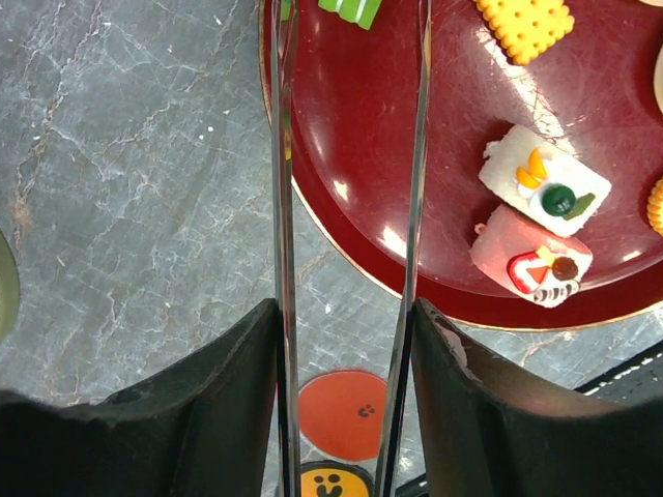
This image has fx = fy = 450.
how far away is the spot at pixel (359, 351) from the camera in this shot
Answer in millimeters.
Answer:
307 millimeters
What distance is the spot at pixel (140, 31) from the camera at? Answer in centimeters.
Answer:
23.8 centimeters
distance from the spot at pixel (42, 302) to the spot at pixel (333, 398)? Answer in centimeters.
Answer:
20.9 centimeters
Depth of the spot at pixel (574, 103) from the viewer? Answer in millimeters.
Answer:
233 millimeters
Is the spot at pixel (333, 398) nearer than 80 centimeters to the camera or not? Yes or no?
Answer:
yes
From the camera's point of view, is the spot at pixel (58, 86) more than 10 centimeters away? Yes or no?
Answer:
yes
